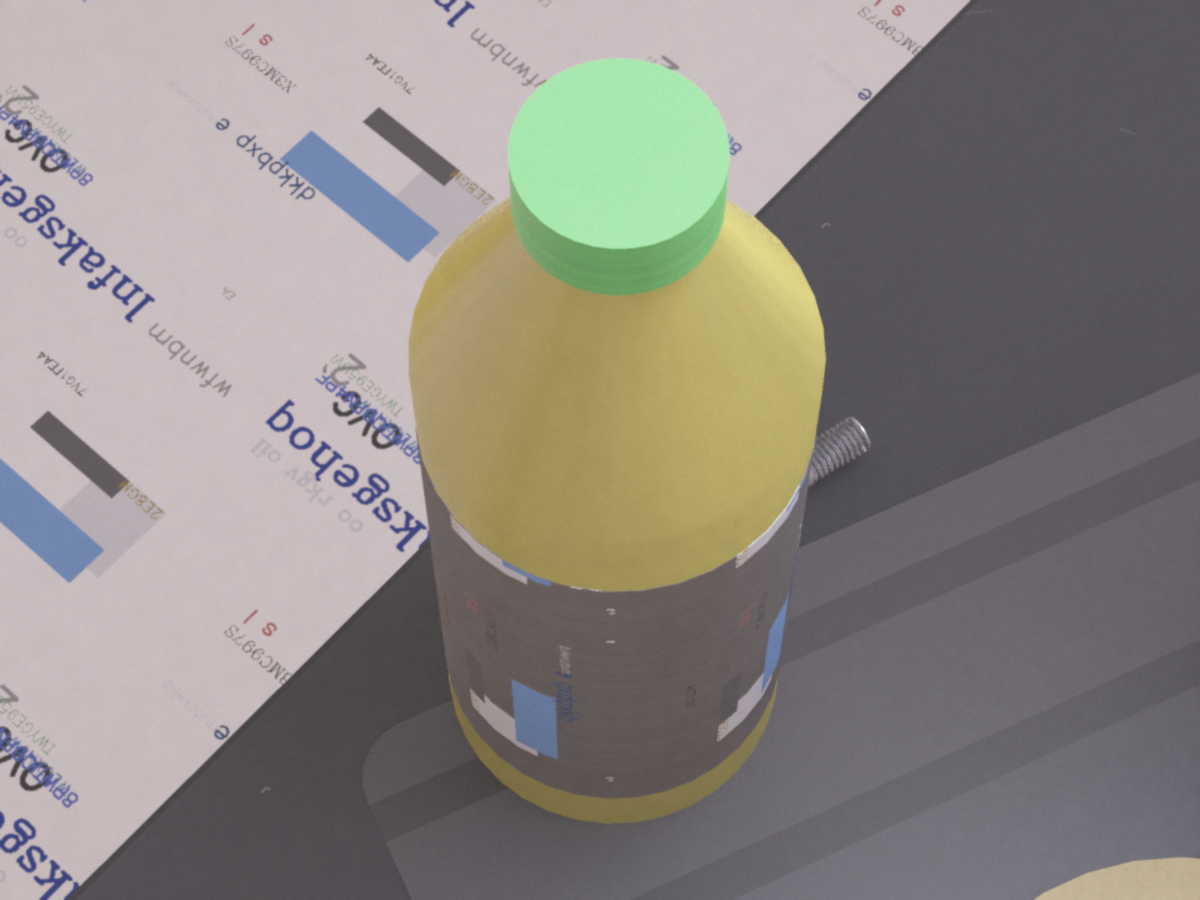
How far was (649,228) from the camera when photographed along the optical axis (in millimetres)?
386

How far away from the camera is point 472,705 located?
0.530 meters

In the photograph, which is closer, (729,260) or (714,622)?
(729,260)

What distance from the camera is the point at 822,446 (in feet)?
1.884

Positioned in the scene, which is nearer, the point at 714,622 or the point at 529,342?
the point at 529,342

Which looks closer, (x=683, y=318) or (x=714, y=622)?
(x=683, y=318)

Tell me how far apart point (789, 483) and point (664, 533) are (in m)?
0.026

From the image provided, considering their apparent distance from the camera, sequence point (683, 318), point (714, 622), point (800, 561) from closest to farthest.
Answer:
point (683, 318) → point (714, 622) → point (800, 561)

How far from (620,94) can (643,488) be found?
2.42 inches

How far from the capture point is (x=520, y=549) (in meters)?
0.442

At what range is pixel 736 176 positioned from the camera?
1604 millimetres

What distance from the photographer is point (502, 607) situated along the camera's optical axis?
0.468m

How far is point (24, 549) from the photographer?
59.35 inches

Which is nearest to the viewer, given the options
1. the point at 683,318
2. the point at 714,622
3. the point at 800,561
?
the point at 683,318

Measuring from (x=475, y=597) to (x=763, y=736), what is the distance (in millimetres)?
103

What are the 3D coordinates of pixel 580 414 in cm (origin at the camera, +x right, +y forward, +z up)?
(-0.3, 41.6, 0.5)

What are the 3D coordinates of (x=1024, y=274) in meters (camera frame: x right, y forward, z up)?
(0.088, 0.602, 0.037)

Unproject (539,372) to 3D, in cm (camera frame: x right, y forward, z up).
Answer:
(-0.9, 41.5, 1.1)

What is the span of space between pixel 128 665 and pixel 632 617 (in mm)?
1055

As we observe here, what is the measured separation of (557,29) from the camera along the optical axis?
164.6cm

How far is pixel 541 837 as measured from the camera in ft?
1.803

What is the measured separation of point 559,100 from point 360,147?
4.037 feet

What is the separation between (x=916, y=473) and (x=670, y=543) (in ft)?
0.521
